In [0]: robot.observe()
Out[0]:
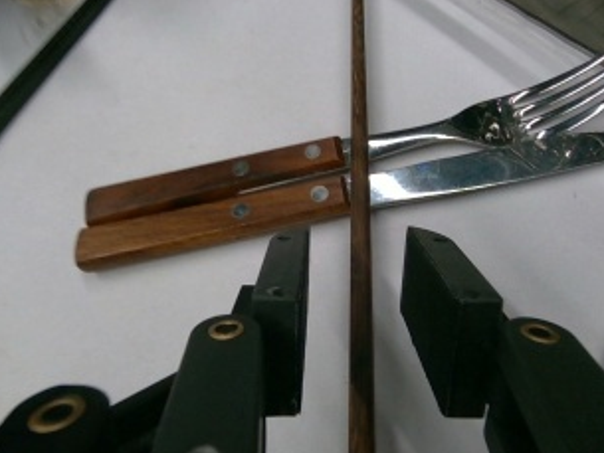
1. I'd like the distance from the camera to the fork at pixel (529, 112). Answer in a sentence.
Looking through the camera, the fork at pixel (529, 112) is about 15.0 centimetres away.
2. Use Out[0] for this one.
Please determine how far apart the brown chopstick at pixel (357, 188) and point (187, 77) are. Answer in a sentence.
The brown chopstick at pixel (357, 188) and point (187, 77) sit about 10.4 centimetres from each other.
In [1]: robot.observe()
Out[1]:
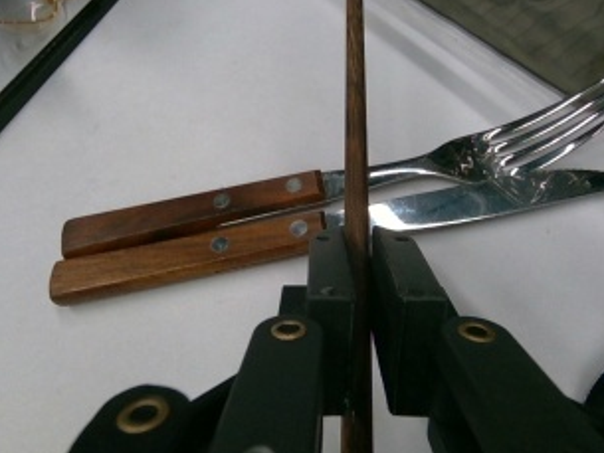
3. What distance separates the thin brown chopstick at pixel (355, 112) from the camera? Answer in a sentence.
The thin brown chopstick at pixel (355, 112) is at a depth of 10.6 centimetres.
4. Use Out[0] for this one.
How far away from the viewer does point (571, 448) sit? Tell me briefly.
The z-distance from the camera to point (571, 448) is 4.6 centimetres.
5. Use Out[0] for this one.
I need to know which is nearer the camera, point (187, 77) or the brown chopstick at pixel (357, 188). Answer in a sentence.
For point (187, 77) versus the brown chopstick at pixel (357, 188), closer to the camera is the brown chopstick at pixel (357, 188).
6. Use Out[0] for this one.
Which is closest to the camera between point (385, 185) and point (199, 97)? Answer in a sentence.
Checking point (385, 185) against point (199, 97), the one with less depth is point (385, 185).
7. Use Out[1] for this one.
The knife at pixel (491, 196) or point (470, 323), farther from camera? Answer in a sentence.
Of the knife at pixel (491, 196) and point (470, 323), the more remote from the camera is the knife at pixel (491, 196).
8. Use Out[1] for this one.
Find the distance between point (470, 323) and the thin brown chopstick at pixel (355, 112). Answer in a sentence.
The estimated distance from the thin brown chopstick at pixel (355, 112) to point (470, 323) is 5.9 centimetres.
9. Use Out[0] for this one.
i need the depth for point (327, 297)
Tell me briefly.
Point (327, 297) is at a depth of 13.7 centimetres.
